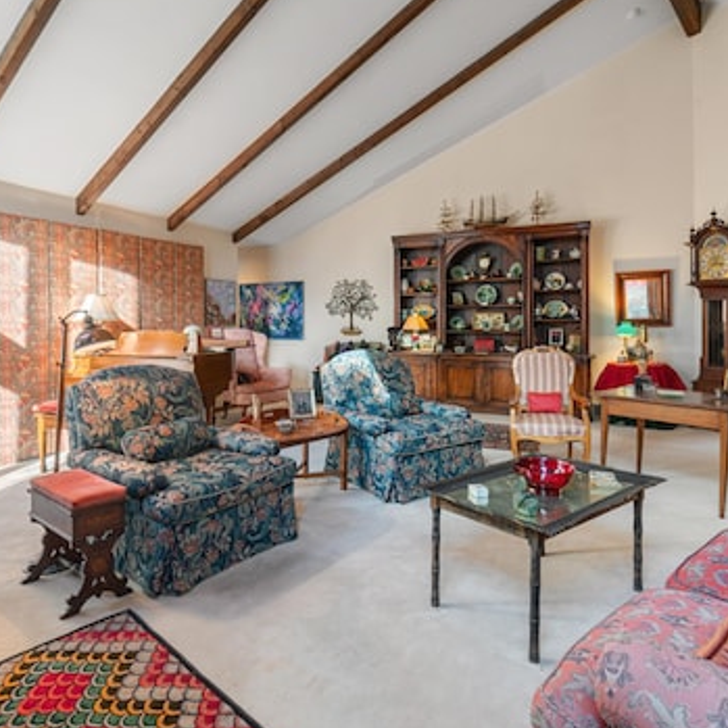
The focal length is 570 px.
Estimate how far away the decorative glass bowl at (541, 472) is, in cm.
256.4
